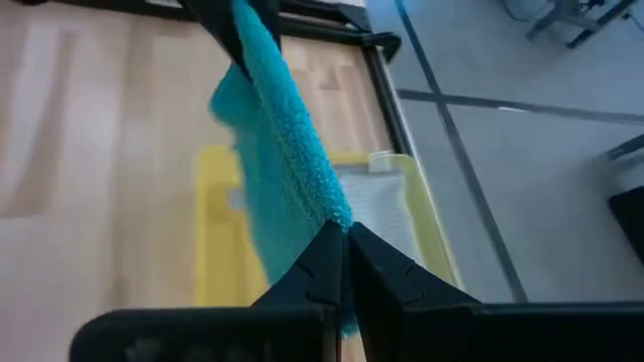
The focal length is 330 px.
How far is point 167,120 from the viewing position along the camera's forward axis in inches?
14.95

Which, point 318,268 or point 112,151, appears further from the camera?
point 112,151

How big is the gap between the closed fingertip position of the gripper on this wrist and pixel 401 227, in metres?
0.29

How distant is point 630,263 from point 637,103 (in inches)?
69.71

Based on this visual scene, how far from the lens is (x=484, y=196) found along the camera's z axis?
176.7 centimetres

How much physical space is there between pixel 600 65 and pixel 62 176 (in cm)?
398.0

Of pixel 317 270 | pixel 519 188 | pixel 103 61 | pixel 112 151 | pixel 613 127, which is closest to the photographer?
pixel 317 270

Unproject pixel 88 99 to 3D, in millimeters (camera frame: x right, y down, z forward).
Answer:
(-257, -90, 357)

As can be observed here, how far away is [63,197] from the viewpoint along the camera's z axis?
308 millimetres

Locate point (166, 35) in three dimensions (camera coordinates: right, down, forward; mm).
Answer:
(-204, -193, 431)

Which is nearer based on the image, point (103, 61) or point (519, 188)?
point (103, 61)

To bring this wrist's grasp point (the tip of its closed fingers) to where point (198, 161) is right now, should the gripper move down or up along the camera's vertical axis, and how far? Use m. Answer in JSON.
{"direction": "up", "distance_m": 0.041}

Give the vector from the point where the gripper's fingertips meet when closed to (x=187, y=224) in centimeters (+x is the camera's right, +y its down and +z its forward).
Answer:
(-14.8, 2.7, 22.9)

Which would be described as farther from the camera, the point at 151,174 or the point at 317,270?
the point at 151,174

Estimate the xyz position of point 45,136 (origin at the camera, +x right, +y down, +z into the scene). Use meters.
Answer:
(-0.277, -0.045, 0.325)

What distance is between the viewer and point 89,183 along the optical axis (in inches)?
12.64

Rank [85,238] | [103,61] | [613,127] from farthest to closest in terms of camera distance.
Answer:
[613,127] → [103,61] → [85,238]

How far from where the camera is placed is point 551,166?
2.10 metres

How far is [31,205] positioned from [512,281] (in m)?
1.82

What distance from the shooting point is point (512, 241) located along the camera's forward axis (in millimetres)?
1692

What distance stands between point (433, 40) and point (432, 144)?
34.12 inches

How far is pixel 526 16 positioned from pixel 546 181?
1.54 m

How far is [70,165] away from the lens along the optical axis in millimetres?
322

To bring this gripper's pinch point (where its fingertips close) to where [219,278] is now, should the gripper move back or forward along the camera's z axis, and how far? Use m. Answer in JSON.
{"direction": "forward", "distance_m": 0.217}

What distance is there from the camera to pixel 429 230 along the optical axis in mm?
387

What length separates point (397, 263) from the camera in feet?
0.25

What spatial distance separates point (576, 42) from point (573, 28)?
1.267 feet
